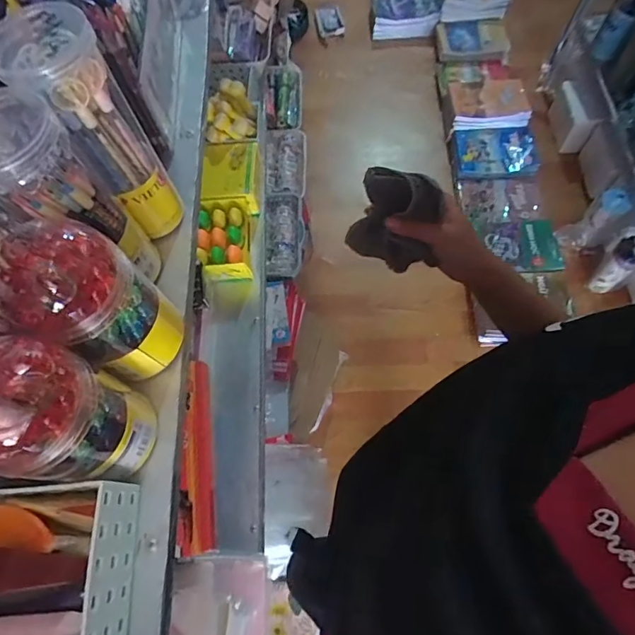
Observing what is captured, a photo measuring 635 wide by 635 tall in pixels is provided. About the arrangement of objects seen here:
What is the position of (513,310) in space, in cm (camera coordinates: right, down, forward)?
(20.0, -0.7, 46.5)

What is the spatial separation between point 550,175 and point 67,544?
1820 mm

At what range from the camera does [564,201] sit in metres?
1.63

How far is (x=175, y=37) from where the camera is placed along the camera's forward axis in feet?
1.75

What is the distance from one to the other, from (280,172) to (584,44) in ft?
3.60

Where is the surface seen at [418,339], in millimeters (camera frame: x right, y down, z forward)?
(321, 69, 1450)

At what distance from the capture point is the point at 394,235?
17.87 inches

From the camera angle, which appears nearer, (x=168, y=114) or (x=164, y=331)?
(x=164, y=331)

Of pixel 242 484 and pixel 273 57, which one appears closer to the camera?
pixel 242 484

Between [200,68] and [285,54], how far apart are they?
1.14 metres

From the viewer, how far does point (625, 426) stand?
0.691ft

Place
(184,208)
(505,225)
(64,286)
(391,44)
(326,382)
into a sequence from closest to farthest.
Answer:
1. (64,286)
2. (184,208)
3. (326,382)
4. (505,225)
5. (391,44)

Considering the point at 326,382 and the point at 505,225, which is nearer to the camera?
the point at 326,382

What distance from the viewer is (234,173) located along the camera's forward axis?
0.85 metres

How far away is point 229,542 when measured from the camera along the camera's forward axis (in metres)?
0.65

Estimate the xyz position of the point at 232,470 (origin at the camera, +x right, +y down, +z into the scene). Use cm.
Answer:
(-13.2, 23.7, 70.4)

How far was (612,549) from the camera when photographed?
16.8 cm

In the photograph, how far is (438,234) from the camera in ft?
1.47

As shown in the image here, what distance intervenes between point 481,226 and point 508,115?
0.45 meters

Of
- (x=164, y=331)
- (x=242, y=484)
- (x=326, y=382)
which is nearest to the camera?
(x=164, y=331)

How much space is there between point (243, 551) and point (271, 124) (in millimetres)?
1147

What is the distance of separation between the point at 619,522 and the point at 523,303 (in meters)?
0.32

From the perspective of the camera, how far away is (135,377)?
37.6 centimetres
